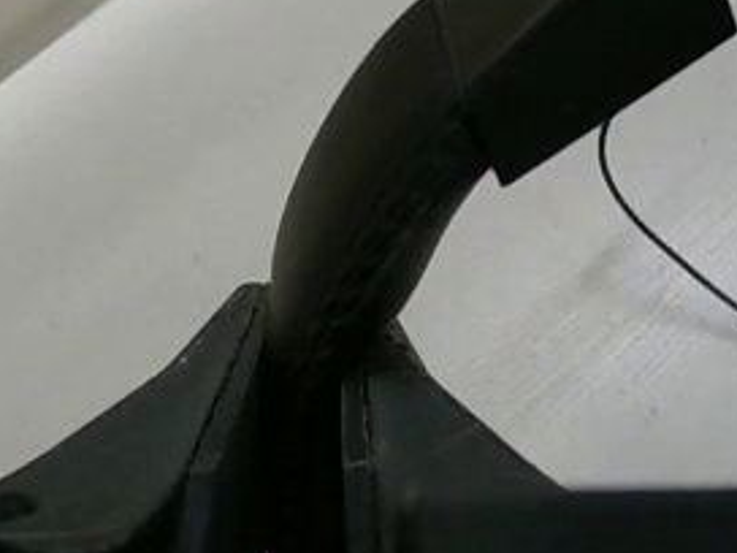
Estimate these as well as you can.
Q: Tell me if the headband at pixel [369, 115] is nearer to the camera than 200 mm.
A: Yes
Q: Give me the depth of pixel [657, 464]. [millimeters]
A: Estimated at 534 mm.
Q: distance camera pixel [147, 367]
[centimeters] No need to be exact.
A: 60 cm or so.
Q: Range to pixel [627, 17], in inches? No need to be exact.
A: That's 4 in.
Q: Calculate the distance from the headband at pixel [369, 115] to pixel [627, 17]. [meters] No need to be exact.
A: Approximately 0.03 m.
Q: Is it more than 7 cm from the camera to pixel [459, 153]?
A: Yes
